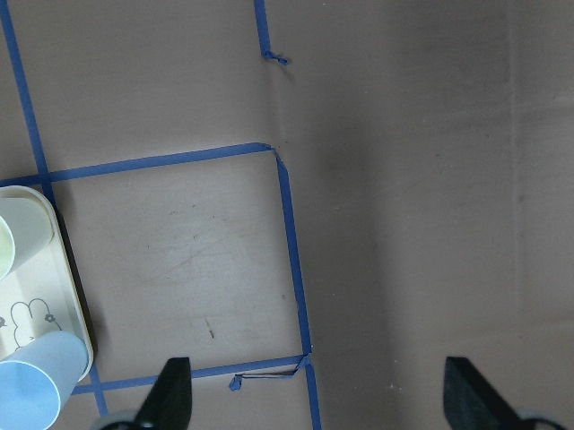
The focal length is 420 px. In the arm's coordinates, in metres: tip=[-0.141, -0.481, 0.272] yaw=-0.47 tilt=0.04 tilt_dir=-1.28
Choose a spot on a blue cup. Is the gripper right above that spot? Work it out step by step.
Blue cup: at (32, 395)
Where the gripper would land: (295, 233)
Error right in the picture ≈ -0.273 m
Error up in the picture ≈ -0.158 m
Picture right, in the arm's axes = (cos(yaw), sin(yaw)) = (cos(-0.47), sin(-0.47)) = (0.892, -0.453)
Picture up, in the arm's axes = (-sin(yaw), cos(yaw)) = (0.453, 0.892)
Move = error right * picture right + error up * picture up = -0.273 * (0.892, -0.453) + (-0.158) * (0.453, 0.892) = (-0.315, -0.017) m
New position = tip + move = (-0.141, -0.481) + (-0.315, -0.017) = (-0.456, -0.498) m
Distance to move = sqrt((-0.315)^2 + (-0.017)^2) = 0.315 m
Lined up (within 0.02 m)? 0.315 >= 0.02, so no
